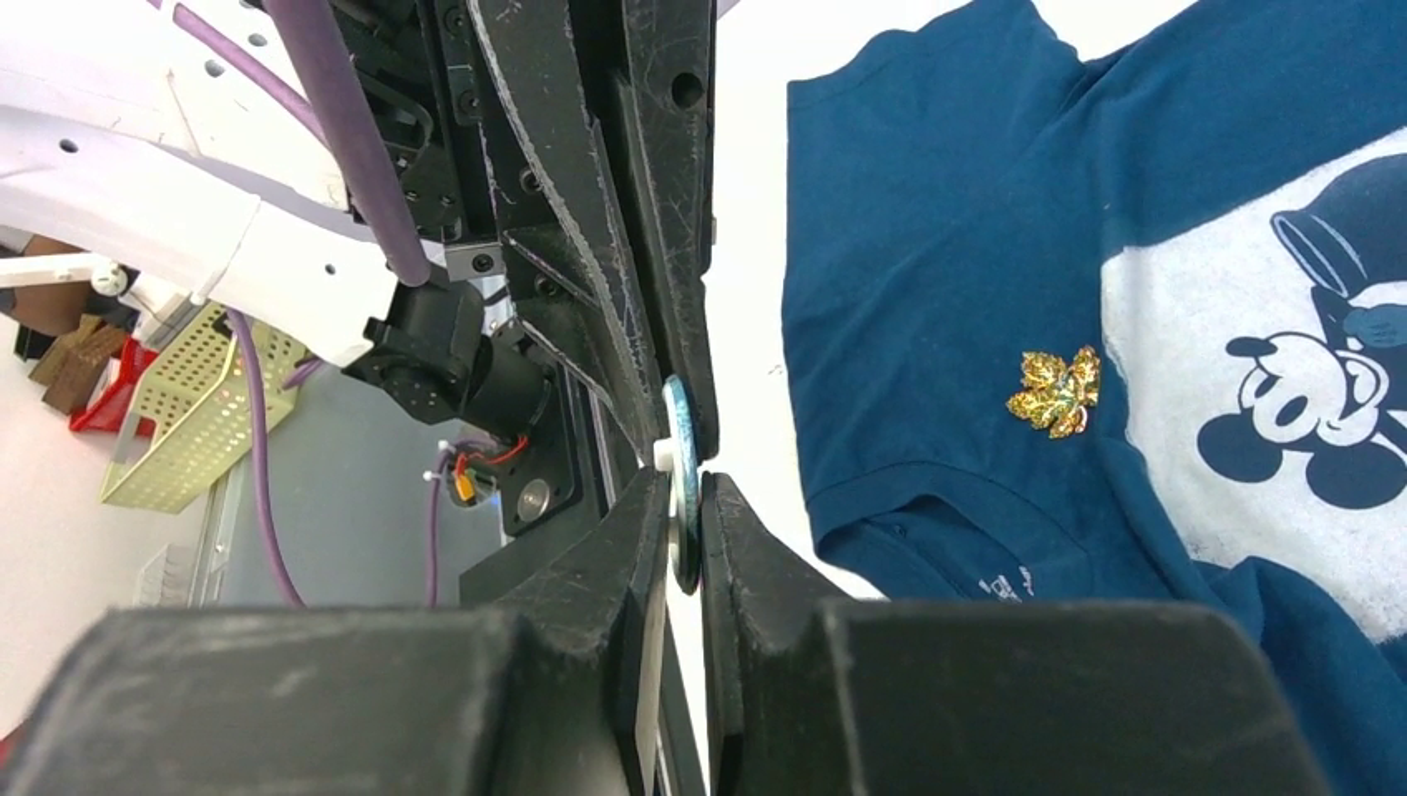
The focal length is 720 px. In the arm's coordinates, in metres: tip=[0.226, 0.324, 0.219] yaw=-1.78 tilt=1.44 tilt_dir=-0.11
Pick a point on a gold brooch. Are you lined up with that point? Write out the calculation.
Gold brooch: at (1062, 388)
Spot straight below the gripper: (981, 650)
Error right in the picture ≈ 0.058 m
Error up in the picture ≈ 0.104 m
Picture right, in the arm's axes = (cos(yaw), sin(yaw)) = (cos(-1.78), sin(-1.78)) = (-0.208, -0.978)
Picture up, in the arm's axes = (-sin(yaw), cos(yaw)) = (0.978, -0.208)
Move = error right × picture right + error up × picture up = 0.058 × (-0.208, -0.978) + 0.104 × (0.978, -0.208) = (0.090, -0.078) m
Goal = tip + move = (0.226, 0.324) + (0.090, -0.078) = (0.316, 0.246) m
Distance to move = √(0.090² + (-0.078)²) = 0.119 m
Lined up (within 0.02 m)? 0.119 ≥ 0.02, so no
